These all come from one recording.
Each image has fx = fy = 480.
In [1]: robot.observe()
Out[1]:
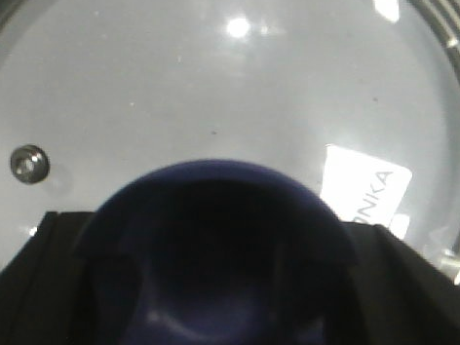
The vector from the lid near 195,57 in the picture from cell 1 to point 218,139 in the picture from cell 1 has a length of 3 cm.
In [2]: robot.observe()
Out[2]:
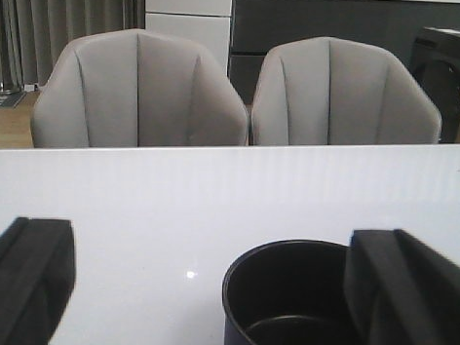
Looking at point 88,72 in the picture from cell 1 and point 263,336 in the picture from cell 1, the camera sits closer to point 263,336 in the picture from cell 1.
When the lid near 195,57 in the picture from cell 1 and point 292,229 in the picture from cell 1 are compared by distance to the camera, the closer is point 292,229 in the picture from cell 1.
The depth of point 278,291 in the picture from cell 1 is 10 cm.
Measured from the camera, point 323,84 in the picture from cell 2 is 126 cm away.
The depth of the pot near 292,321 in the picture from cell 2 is 49 cm.
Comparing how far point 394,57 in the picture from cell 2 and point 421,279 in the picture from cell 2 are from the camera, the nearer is point 421,279 in the picture from cell 2.
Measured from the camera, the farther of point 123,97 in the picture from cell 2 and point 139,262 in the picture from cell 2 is point 123,97 in the picture from cell 2.
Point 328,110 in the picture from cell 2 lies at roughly 127 cm from the camera.
